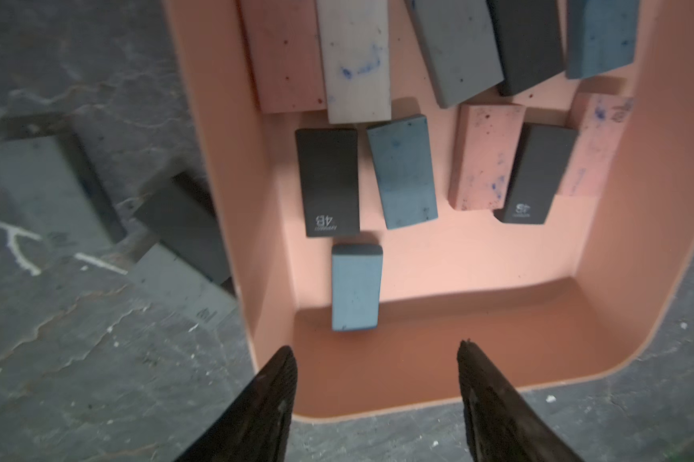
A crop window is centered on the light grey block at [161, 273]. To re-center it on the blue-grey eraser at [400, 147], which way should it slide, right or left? right
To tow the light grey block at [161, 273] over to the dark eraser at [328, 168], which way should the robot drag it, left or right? right
